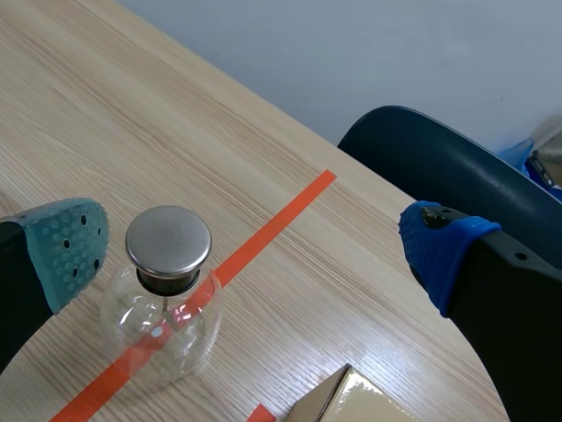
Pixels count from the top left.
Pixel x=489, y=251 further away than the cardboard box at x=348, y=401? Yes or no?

no

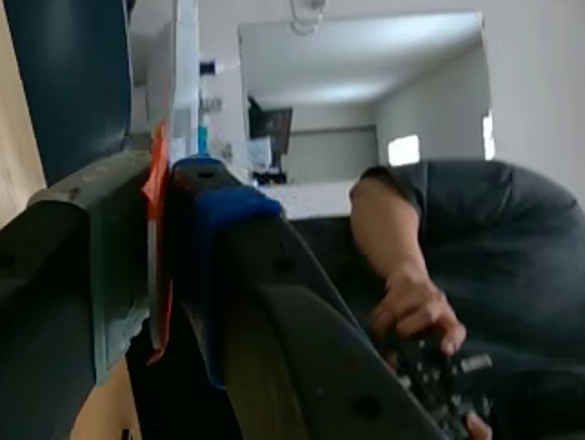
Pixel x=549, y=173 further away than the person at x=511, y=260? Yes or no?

yes

